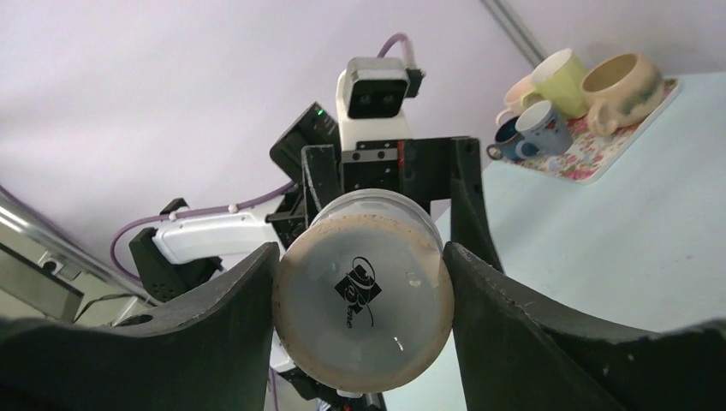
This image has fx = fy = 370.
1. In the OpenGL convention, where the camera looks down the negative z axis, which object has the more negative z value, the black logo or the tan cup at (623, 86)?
the tan cup
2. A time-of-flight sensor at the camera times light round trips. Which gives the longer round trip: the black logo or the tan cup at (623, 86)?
the tan cup
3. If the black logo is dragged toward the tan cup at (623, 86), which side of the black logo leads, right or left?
right
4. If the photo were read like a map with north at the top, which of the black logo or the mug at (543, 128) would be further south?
the black logo
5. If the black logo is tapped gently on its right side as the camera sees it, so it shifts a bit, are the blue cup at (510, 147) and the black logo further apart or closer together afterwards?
further apart
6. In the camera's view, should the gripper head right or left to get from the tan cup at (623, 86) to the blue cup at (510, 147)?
left
